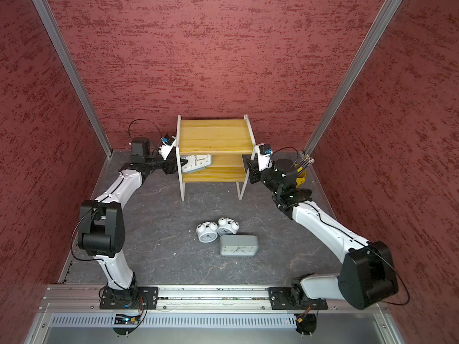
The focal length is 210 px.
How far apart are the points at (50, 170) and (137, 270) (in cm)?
50.6
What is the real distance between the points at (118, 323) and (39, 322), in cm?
27.1
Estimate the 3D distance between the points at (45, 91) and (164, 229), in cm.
70.5
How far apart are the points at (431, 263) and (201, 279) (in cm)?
71.0
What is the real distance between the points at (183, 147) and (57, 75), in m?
0.580
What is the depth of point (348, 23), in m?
0.769
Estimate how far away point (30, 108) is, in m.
0.688
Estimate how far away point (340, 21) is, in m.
0.762
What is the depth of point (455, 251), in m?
0.547
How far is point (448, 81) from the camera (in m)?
0.567
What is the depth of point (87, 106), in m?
1.014
